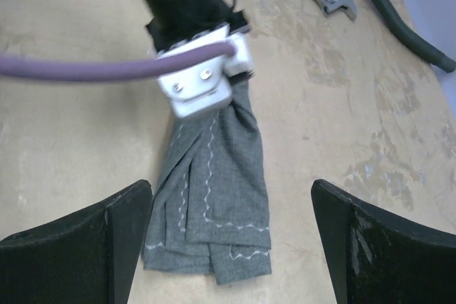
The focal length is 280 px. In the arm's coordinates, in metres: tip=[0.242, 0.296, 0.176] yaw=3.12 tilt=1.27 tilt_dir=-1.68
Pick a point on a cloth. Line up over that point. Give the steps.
Cloth: pixel (208, 237)
Going straight down, the gripper lands at: (191, 220)
Gap right in the image ≈ 0.017 m
Gap up in the image ≈ -0.016 m
Image right, in the arm's axes = (cos(yaw), sin(yaw)) = (cos(3.12), sin(3.12)) = (-1.000, 0.022)
Image up, in the arm's axes = (-sin(yaw), cos(yaw)) = (-0.022, -1.000)
Move = gap right · image right + gap up · image up = 0.017 · (-1.000, 0.022) + (-0.016) · (-0.022, -1.000) = (-0.017, 0.016) m
New position = tip + move = (0.242, 0.296) + (-0.017, 0.016) = (0.225, 0.312) m
Distance to move = √((-0.017)² + 0.016²) = 0.023 m
Lined up before the move (within 0.02 m)? 0.023 ≥ 0.02, so no
